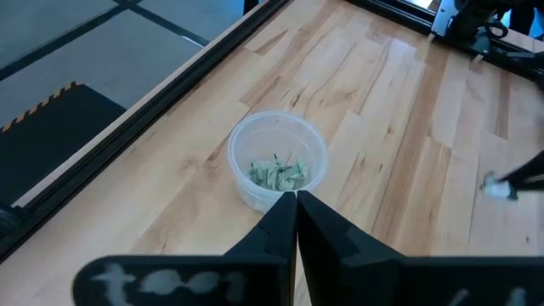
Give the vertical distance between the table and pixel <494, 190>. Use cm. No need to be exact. Its height is 8 cm.
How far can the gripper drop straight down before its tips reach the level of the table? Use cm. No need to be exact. The drop is 22 cm.
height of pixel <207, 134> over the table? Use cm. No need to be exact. It's 0 cm up.
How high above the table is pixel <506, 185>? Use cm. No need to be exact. It's 9 cm up.
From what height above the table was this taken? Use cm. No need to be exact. The camera is at 32 cm.
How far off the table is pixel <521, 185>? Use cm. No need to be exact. It's 10 cm up.
